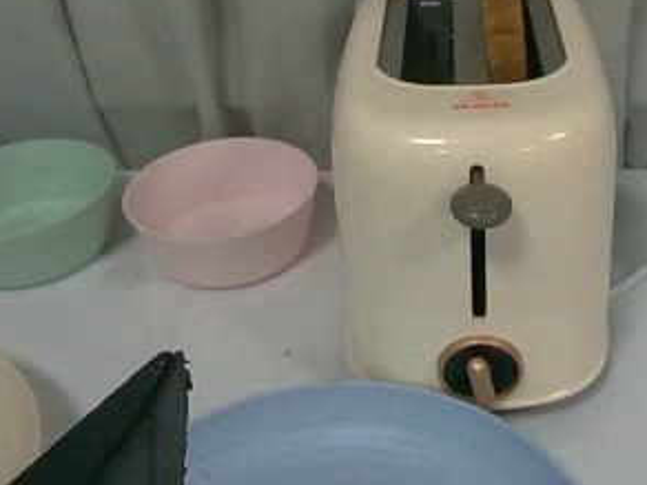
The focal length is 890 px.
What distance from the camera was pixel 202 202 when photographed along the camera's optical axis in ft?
1.97

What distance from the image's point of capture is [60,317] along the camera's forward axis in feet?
1.76

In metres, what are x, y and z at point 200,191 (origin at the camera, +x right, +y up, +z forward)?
(-0.080, 0.035, 0.600)

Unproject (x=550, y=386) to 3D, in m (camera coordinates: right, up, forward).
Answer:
(0.107, -0.068, 0.414)

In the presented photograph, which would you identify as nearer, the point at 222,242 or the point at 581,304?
the point at 581,304

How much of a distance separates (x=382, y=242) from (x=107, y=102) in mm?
307

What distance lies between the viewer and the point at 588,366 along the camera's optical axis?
16.46 inches

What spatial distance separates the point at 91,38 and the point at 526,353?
357 millimetres

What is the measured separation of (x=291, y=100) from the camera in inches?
23.16

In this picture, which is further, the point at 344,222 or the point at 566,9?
the point at 566,9

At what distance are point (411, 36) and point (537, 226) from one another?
14.1 cm

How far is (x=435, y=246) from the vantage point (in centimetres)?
37.3

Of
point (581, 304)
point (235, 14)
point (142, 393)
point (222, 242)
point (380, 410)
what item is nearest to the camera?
point (142, 393)

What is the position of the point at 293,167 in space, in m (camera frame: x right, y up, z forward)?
(-0.019, 0.050, 0.587)

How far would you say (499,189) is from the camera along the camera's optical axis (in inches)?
13.53

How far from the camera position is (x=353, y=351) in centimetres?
44.5

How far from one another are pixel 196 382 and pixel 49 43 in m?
0.26

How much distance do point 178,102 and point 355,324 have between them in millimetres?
254

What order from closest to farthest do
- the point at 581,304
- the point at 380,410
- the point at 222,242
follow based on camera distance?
1. the point at 581,304
2. the point at 380,410
3. the point at 222,242

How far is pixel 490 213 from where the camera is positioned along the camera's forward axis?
0.34 metres

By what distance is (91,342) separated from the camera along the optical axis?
20.41 inches

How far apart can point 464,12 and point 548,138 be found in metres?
0.14
